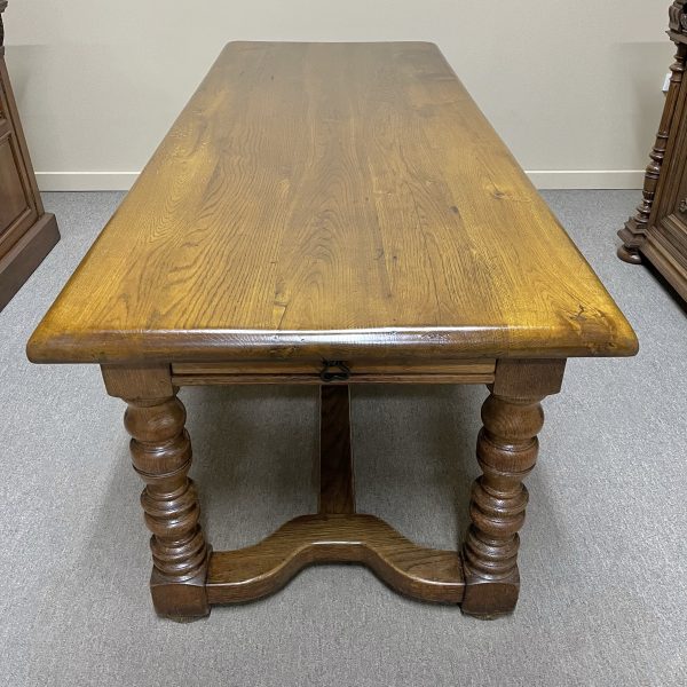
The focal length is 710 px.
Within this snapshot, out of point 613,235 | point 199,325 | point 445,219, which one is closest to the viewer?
point 199,325

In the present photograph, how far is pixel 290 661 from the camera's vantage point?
1138 millimetres

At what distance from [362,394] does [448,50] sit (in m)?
1.56

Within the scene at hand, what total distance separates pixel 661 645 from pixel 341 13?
2269 mm

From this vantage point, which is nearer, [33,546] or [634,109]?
[33,546]

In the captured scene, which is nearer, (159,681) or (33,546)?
(159,681)

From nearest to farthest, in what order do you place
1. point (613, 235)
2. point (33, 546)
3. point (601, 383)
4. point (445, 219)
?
1. point (445, 219)
2. point (33, 546)
3. point (601, 383)
4. point (613, 235)

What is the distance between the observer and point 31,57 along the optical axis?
2.63 m

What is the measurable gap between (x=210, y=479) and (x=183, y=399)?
0.30m

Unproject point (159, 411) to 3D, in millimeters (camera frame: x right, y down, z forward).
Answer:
(-256, 95, 996)

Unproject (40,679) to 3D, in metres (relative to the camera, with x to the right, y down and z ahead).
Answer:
(-0.47, 0.52, 1.11)

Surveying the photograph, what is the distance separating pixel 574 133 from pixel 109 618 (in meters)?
2.44

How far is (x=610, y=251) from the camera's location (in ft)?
7.94

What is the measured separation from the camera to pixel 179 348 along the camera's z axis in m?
0.85

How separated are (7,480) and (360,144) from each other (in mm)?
997

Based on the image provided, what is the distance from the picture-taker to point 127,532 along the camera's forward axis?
4.48ft

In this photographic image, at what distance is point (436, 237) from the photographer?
3.44 feet

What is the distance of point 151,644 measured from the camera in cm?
116

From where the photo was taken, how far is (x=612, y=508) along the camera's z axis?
142 cm

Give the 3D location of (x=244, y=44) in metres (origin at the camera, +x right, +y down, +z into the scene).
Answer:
(-0.30, -0.90, 2.14)

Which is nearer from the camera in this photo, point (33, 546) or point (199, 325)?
point (199, 325)

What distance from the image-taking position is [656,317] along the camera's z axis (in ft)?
6.77

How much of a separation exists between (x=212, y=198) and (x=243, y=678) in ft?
2.50
